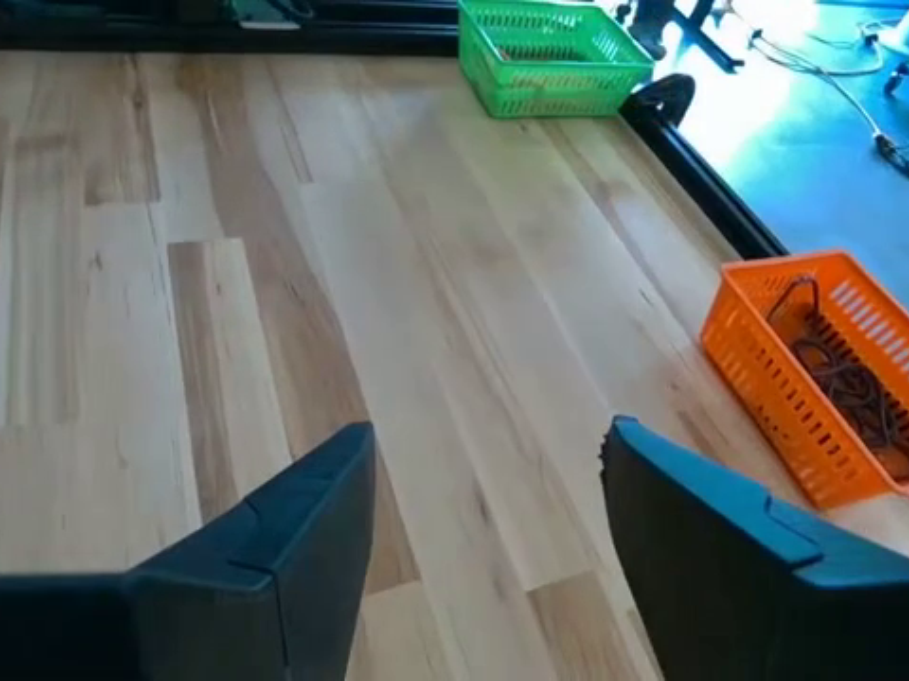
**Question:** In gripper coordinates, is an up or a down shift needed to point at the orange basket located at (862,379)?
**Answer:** It's down.

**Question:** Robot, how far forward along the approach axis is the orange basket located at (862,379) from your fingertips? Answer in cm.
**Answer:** 26.0 cm in the pointing direction.

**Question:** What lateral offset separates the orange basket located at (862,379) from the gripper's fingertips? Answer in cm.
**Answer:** My estimate is 25.9 cm to the right.

